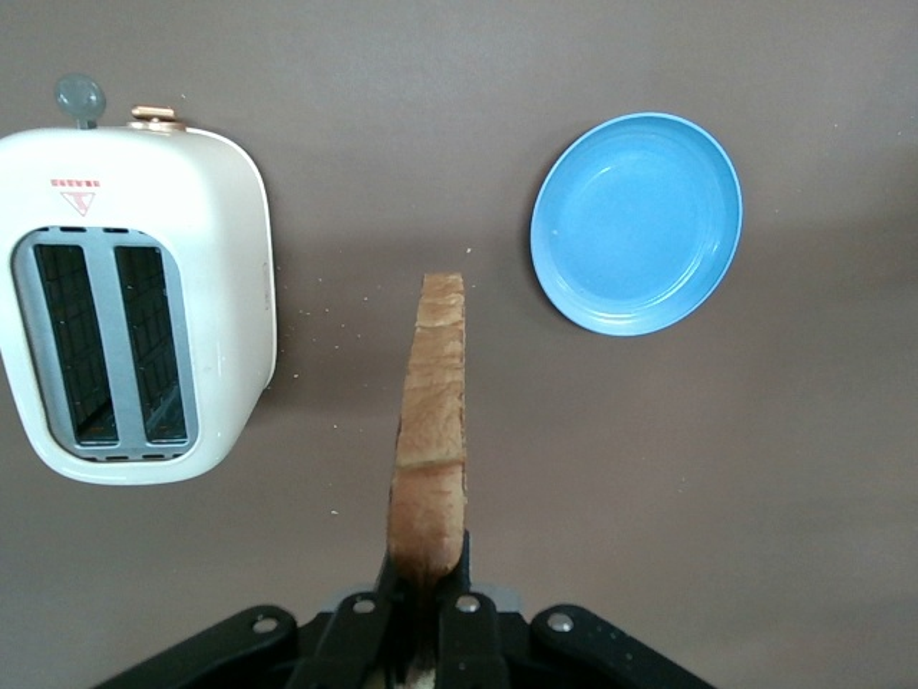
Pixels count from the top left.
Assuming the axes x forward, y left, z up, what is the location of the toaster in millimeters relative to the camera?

(338, 200, 16)

